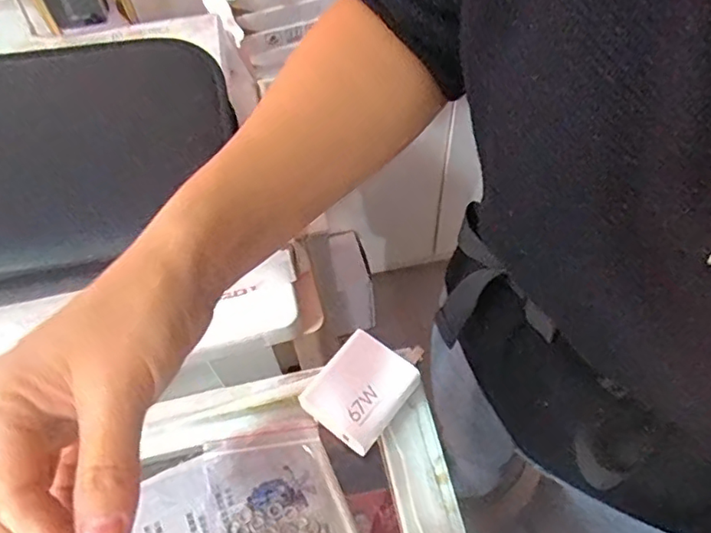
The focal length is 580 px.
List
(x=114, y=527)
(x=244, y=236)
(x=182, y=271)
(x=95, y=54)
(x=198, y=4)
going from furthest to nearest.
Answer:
1. (x=198, y=4)
2. (x=95, y=54)
3. (x=244, y=236)
4. (x=182, y=271)
5. (x=114, y=527)

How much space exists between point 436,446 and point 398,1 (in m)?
0.260

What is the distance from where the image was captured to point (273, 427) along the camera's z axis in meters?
0.356

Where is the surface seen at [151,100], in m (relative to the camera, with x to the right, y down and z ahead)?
(-0.158, -0.129, 0.460)

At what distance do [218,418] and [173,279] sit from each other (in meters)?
0.172

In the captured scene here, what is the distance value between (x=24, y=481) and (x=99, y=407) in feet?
0.103

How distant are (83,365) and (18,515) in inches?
1.91

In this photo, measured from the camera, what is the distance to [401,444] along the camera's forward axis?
360 millimetres

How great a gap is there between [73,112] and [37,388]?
30.2 cm

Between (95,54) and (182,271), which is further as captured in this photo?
(95,54)

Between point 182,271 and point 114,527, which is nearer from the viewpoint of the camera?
point 114,527

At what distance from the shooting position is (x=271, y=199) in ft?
0.893

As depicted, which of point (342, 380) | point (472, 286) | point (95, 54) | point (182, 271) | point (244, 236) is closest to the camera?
point (182, 271)

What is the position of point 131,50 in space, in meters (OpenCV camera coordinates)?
(-0.164, -0.159, 0.436)

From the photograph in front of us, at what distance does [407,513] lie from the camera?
0.342 m

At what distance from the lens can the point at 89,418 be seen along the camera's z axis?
0.196 m

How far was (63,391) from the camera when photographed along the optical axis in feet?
0.670

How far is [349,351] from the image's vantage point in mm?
353

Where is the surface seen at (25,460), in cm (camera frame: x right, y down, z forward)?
(-10.7, 6.3, 19.5)

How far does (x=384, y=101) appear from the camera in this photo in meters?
0.318

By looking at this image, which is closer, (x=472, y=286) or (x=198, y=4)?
(x=472, y=286)

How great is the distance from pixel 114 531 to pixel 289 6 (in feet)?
2.277

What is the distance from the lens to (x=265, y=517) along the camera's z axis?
12.96 inches
